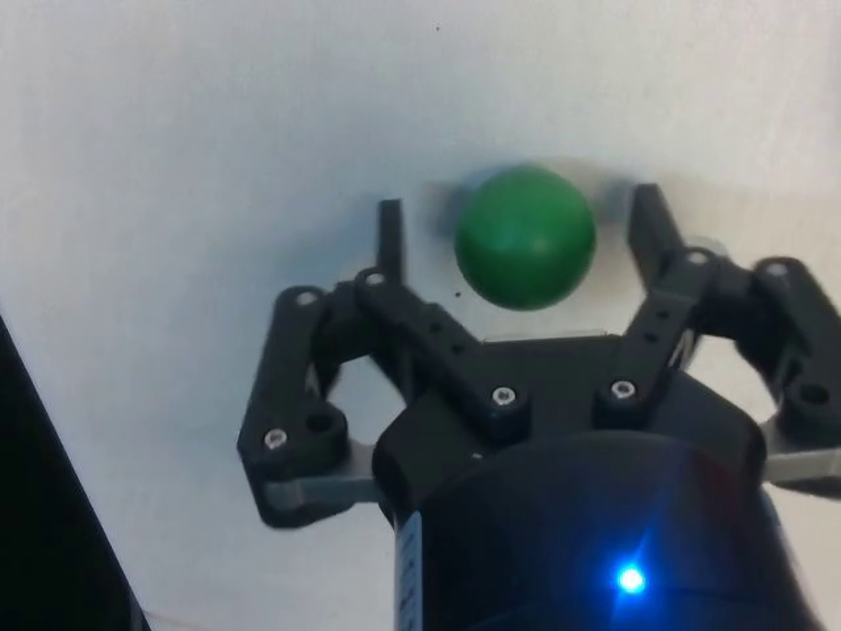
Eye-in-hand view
From the viewpoint of this photo, the green ball at pixel (524,237) is 230 millimetres away.
The estimated width of the green ball at pixel (524,237) is 42 millimetres.
